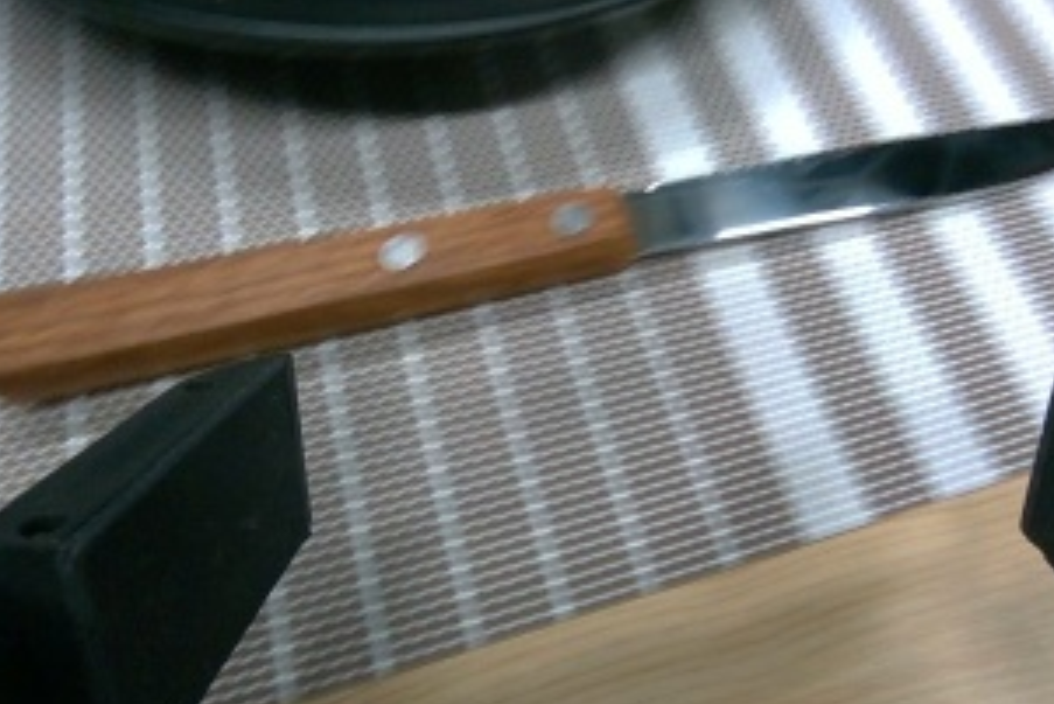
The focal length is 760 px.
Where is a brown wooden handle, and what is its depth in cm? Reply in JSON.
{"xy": [82, 334], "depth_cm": 10.6}
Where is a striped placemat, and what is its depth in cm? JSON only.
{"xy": [583, 439], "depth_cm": 11.8}
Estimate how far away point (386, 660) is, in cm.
10.3
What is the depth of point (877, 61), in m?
0.156
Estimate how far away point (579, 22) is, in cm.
12.3
